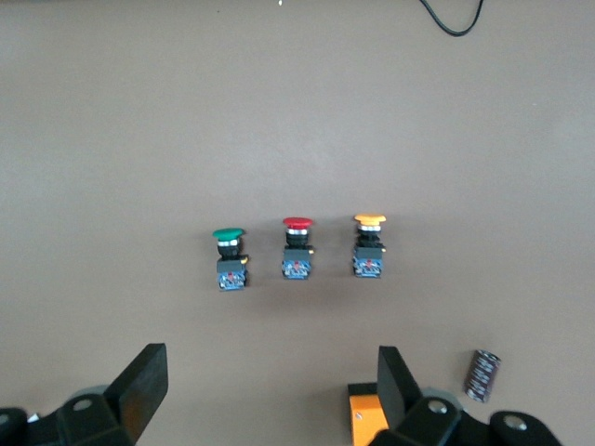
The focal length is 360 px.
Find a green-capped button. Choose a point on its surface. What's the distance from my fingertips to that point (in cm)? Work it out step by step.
Where the fingertips would meet: pixel (276, 355), depth: about 16.4 cm
Green-capped button: pixel (228, 234), depth: about 45.6 cm
Forward = object depth - fingertip depth = 45.6 - 16.4 = 29.2 cm
Right of the fingertips: about -8.0 cm
Down from the fingertips: about -4.7 cm
Straight-line distance = sqrt(forward^2 + right^2 + down^2) = sqrt(29.2^2 + (-8.0)^2 + (-4.7)^2) = 30.6 cm
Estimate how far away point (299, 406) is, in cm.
51.0
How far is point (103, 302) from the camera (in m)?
0.498
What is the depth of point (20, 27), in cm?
46.1
